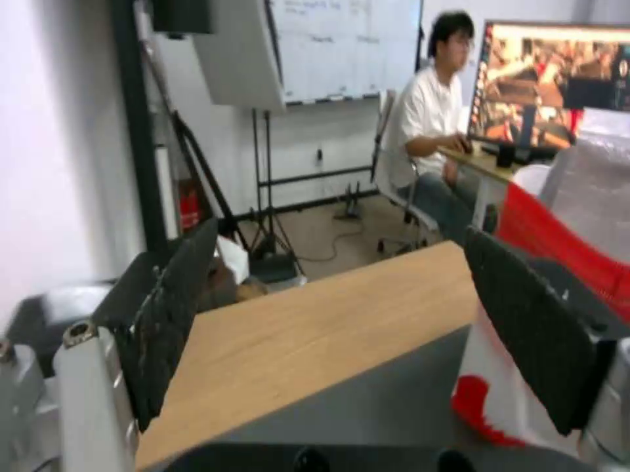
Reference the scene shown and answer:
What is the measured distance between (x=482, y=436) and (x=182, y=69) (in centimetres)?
265.3

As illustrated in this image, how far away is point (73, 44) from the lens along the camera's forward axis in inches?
21.65

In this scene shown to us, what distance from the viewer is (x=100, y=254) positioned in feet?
1.933

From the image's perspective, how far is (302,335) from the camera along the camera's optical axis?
63.2cm

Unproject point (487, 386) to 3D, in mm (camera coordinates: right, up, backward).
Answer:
(235, -152, -428)

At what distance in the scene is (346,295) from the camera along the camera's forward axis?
73.3 cm

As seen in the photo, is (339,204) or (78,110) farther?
(339,204)

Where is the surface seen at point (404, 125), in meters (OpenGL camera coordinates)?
(0.570, 0.531, -2.009)

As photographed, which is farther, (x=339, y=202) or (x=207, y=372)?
(x=339, y=202)

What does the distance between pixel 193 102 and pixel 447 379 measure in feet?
8.409

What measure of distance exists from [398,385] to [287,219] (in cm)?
260.5

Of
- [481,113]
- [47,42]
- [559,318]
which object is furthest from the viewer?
[481,113]

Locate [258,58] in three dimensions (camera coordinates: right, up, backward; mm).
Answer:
(-265, 636, -1499)

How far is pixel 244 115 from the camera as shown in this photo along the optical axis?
9.022 ft

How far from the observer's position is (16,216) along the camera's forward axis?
0.499 meters

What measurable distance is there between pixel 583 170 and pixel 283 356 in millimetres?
535

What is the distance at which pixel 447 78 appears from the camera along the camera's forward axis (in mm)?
2050

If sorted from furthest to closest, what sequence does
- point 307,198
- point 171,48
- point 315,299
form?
point 307,198 → point 171,48 → point 315,299

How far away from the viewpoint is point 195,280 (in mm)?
110

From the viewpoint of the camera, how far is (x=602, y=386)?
0.242 ft

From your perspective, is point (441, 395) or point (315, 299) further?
point (315, 299)

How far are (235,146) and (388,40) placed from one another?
1596 mm

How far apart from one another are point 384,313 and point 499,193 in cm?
108.7
